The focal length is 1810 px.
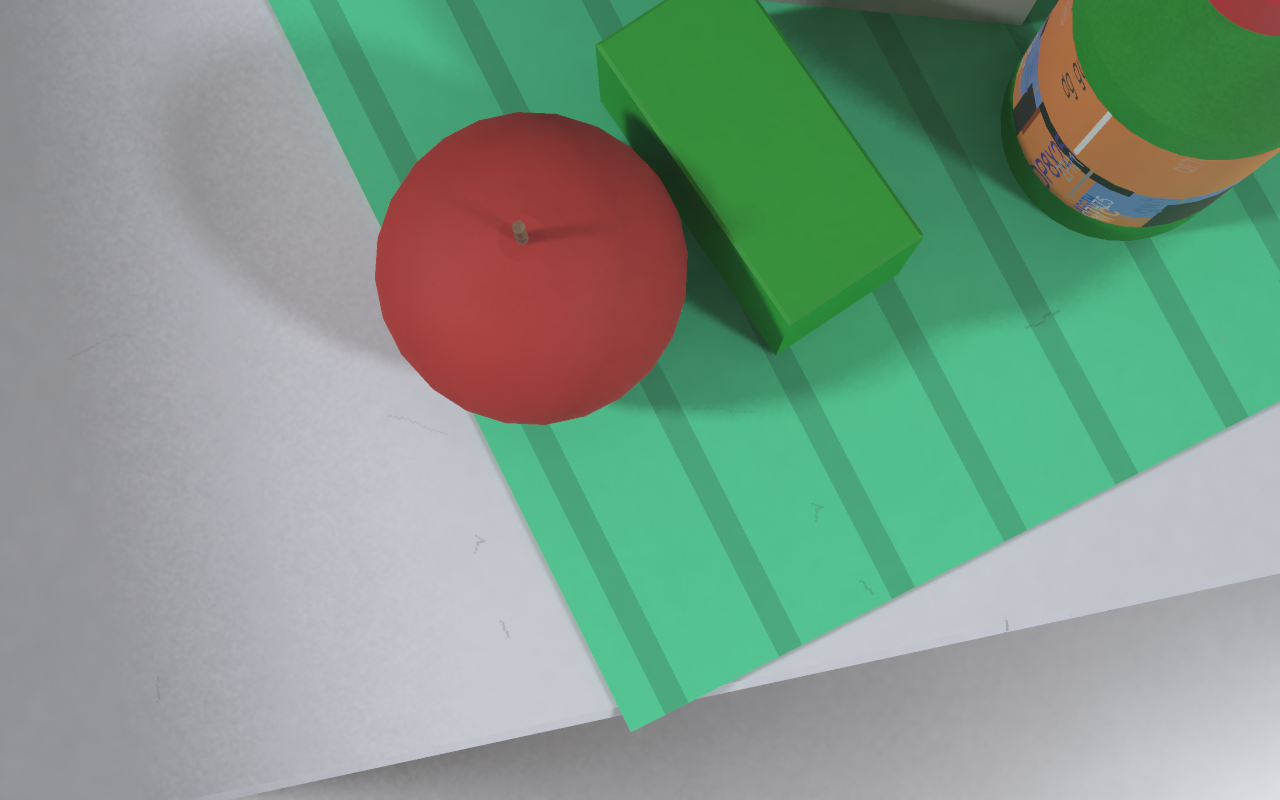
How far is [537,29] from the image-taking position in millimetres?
426

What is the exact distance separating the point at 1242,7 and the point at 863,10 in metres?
0.132

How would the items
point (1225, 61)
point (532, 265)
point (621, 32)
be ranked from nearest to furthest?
point (1225, 61), point (532, 265), point (621, 32)

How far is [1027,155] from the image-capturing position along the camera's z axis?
404 millimetres

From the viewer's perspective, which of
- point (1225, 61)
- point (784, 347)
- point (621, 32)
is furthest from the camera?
point (784, 347)

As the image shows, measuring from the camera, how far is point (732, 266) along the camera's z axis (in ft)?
1.292

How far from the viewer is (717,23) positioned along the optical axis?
382mm

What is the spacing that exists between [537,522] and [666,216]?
8.1cm

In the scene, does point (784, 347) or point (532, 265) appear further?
point (784, 347)

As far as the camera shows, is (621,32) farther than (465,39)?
No

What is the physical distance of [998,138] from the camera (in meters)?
0.422

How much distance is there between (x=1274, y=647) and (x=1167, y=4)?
0.827 metres

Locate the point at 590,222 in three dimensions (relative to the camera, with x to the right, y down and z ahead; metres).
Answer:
(-0.010, -0.035, 0.359)

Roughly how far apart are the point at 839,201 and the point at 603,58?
5.8cm

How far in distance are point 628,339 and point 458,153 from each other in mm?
51

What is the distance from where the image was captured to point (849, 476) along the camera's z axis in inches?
16.22

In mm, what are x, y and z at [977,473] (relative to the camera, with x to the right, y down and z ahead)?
(77, 17, 412)

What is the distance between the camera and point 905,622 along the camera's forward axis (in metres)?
0.409

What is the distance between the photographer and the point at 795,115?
379mm

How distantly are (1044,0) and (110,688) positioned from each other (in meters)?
0.267

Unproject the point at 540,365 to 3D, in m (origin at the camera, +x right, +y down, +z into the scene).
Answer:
(-0.020, -0.007, 0.363)

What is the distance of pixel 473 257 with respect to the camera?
0.358 m
